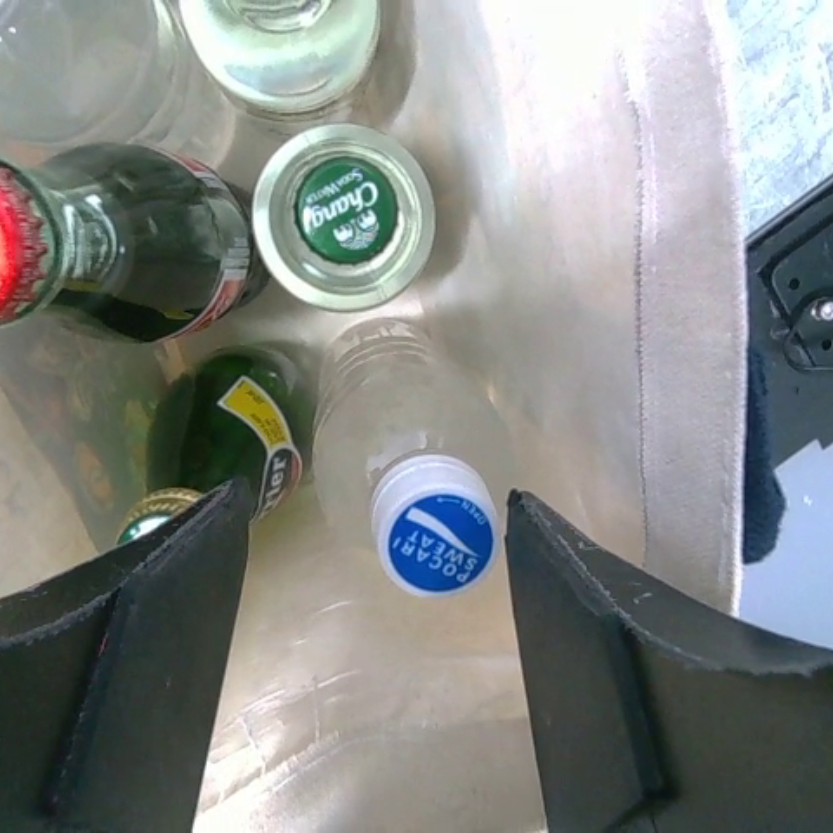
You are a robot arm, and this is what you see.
How far into the scene is the beverage seen at 117,238, counting from the camera (inches)? -> 5.5 inches
The beverage seen at 117,238 is on the left or the right of the end effector? -> left
